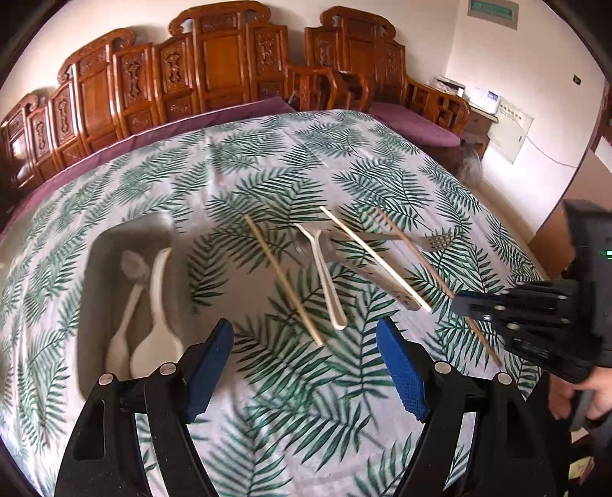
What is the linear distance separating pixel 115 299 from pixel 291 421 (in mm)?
238

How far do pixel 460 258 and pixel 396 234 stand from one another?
0.347ft

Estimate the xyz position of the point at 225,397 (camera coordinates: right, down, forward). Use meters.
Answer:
(-0.070, 0.119, 0.171)

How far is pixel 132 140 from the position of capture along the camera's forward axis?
29.89 inches

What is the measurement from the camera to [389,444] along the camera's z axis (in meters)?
0.15

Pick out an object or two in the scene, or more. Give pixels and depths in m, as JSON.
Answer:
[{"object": "metal spoon", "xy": [134, 266], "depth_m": 0.220}, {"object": "white ceramic soup spoon", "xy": [159, 329], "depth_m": 0.185}, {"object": "pale plastic spoon", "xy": [122, 325], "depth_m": 0.183}]

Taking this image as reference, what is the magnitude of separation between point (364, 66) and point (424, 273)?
141.0 centimetres

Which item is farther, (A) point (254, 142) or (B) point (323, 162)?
(A) point (254, 142)

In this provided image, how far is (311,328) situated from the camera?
21.5 centimetres

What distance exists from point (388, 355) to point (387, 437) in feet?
0.41

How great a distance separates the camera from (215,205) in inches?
12.46

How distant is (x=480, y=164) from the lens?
1294 millimetres

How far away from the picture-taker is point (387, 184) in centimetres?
37.6

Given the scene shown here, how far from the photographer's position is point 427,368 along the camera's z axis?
0.245 ft

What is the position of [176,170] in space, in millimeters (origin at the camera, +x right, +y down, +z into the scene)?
(-246, -173, 379)

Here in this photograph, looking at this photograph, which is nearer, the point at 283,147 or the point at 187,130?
the point at 283,147

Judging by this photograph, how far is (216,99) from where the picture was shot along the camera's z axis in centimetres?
91.8

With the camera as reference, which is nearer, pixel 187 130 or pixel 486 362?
pixel 486 362
